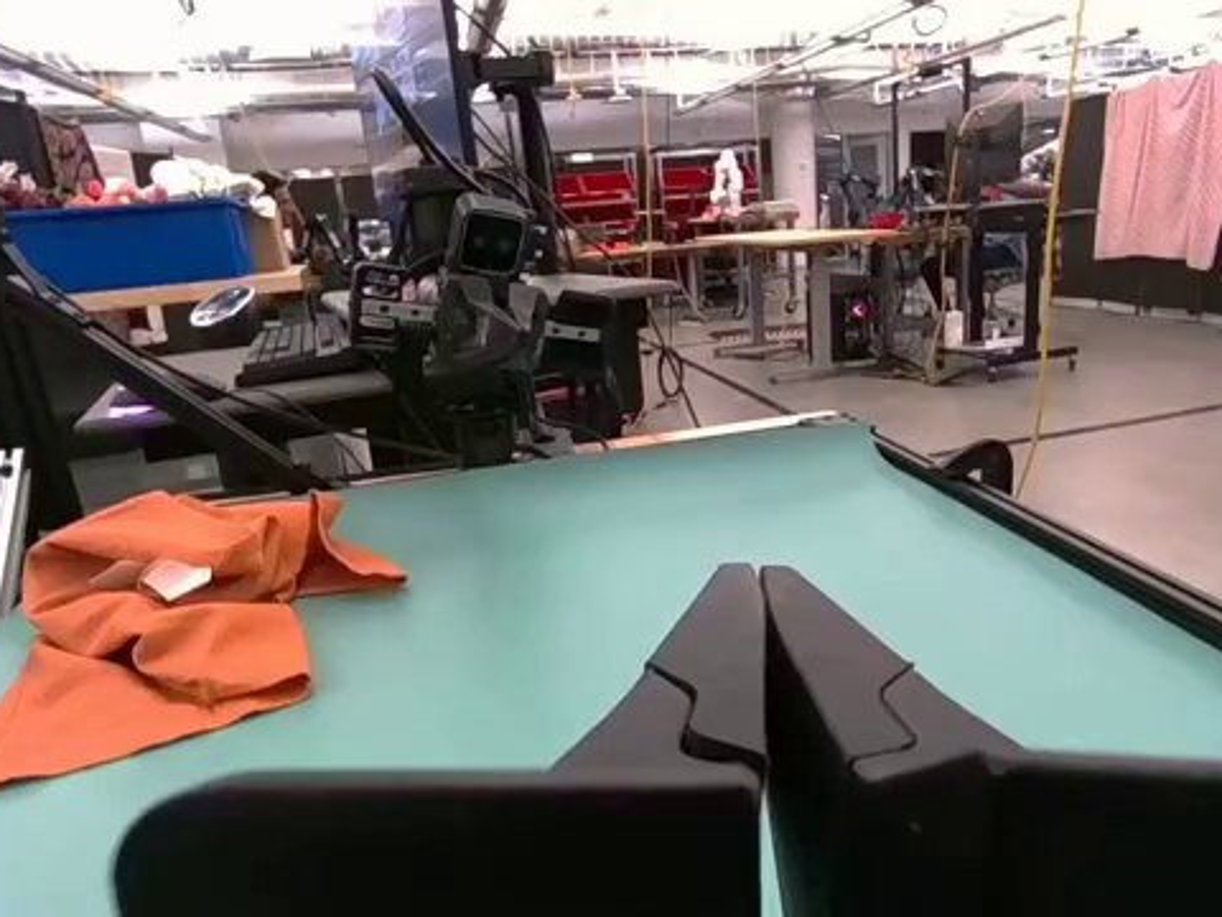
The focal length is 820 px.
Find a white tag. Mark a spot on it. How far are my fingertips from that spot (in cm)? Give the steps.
Where the fingertips would meet: at (746, 603), depth ≈ 10.9 cm
White tag: at (171, 584), depth ≈ 51.9 cm
Forward = object depth - fingertip depth = 51.9 - 10.9 = 41.0 cm
Right of the fingertips ≈ -32.5 cm
Down from the fingertips ≈ 5.9 cm
Straight-line distance = √(forward² + right² + down²) = √(41.0² + (-32.5)² + 5.9²) = 52.7 cm
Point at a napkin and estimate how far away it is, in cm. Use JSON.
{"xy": [143, 625], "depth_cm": 48.8}
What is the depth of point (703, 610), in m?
0.088
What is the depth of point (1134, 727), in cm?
40.7
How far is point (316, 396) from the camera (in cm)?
104.7
